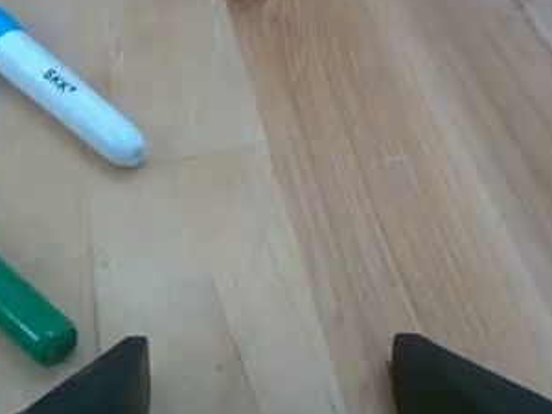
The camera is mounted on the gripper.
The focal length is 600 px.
The blue-capped white marker at column 37, row 67 has a depth from the camera of 5.6 inches.
The z-distance from the camera to the surface at column 354, row 389 is 4.3 inches.
The distance between the lens and the surface at column 107, row 100 is 6.0 inches.
Straight-line distance, the surface at column 172, row 81 to the blue-capped white marker at column 37, row 67: 1.3 inches.
The depth gap between the surface at column 6, row 356 and the farther surface at column 153, row 159 is 1.1 inches.
From where the picture was taken, the surface at column 449, row 52 is about 6.3 inches away.
The range from the camera to the surface at column 172, row 81 is 6.1 inches.
